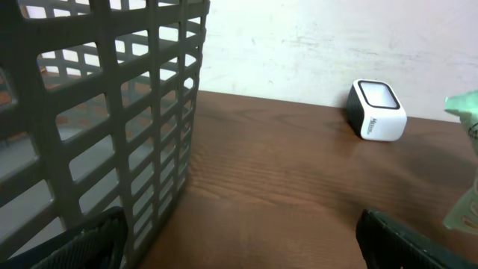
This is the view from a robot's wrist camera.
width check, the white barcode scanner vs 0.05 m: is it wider yes
